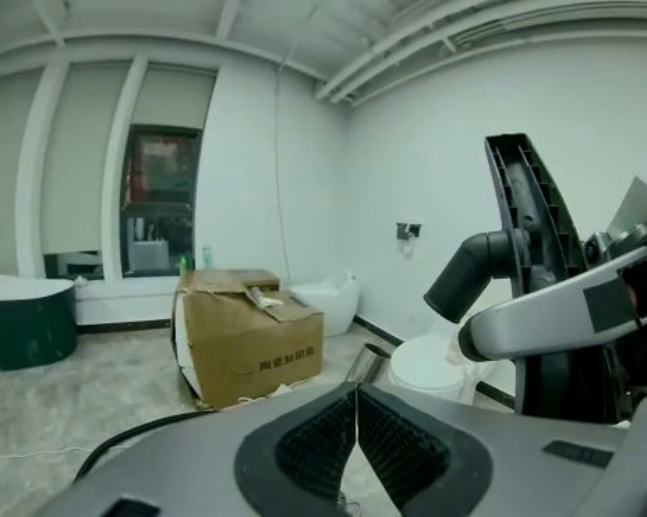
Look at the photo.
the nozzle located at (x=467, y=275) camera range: 13 centimeters
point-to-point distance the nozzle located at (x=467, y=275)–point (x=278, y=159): 226 centimeters
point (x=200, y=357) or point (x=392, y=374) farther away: point (x=200, y=357)
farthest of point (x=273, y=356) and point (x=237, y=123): point (x=237, y=123)
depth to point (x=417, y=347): 89 centimeters
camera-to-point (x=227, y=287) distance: 103 centimeters
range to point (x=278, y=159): 207 centimeters
